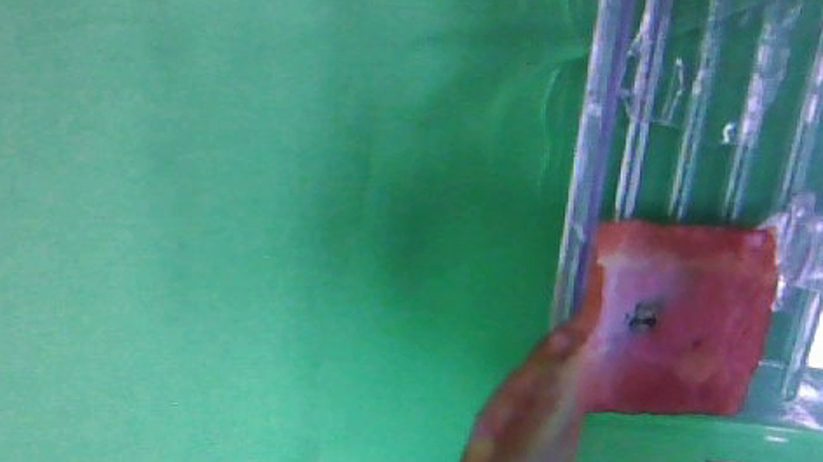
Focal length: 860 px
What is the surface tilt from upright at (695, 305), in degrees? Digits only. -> 84
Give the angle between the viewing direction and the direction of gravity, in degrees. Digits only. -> 16
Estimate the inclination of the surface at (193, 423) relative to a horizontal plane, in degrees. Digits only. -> 0
